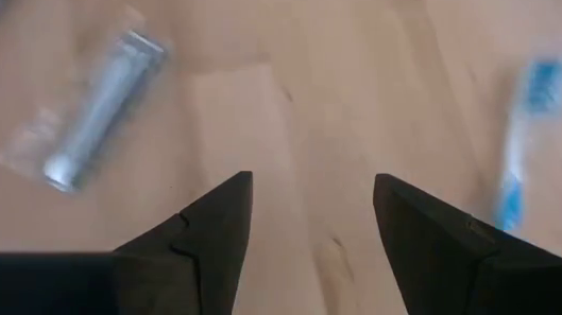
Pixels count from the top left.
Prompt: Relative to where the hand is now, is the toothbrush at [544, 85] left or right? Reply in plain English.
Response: With respect to the fingers, the toothbrush at [544, 85] is located on the right.

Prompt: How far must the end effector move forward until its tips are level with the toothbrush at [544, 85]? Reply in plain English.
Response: Measured along the approach axis, the fingertips are short of the toothbrush at [544, 85] by 0.070 m.

